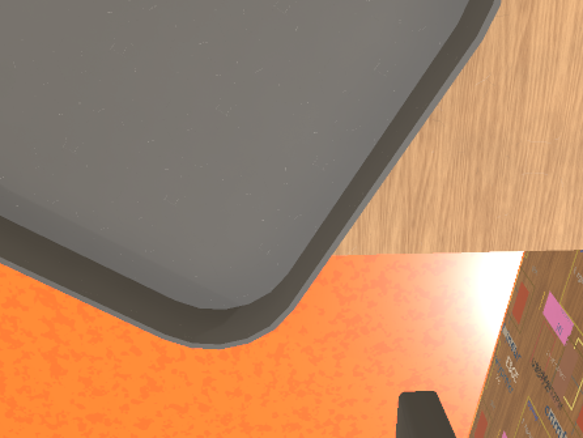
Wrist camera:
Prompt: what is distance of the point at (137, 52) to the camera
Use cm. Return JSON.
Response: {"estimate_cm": 36.8}

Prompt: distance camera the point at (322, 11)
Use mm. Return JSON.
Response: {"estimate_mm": 360}

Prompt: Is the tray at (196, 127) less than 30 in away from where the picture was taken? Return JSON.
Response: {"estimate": true}

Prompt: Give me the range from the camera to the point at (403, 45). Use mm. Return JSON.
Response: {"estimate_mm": 369}

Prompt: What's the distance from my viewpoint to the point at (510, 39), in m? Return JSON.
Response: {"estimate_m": 0.372}

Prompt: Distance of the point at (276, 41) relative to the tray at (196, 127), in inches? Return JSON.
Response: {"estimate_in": 2.6}

